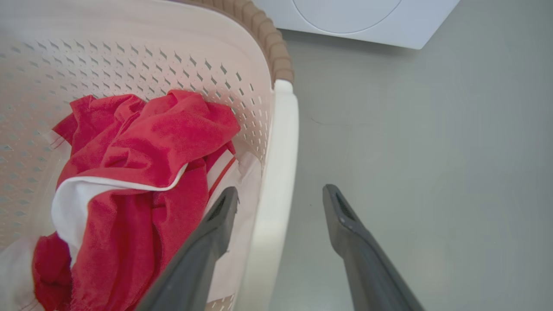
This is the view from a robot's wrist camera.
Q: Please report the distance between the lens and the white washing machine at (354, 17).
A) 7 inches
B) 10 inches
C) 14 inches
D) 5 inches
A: B
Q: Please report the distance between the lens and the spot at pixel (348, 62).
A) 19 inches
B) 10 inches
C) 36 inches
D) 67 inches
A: B
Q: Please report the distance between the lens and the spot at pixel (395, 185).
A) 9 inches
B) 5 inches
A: A
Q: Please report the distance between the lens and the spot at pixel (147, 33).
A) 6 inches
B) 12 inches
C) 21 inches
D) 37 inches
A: A
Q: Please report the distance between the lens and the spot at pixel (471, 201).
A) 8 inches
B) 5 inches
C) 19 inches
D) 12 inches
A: A
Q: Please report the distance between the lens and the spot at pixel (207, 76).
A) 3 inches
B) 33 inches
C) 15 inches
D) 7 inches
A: D
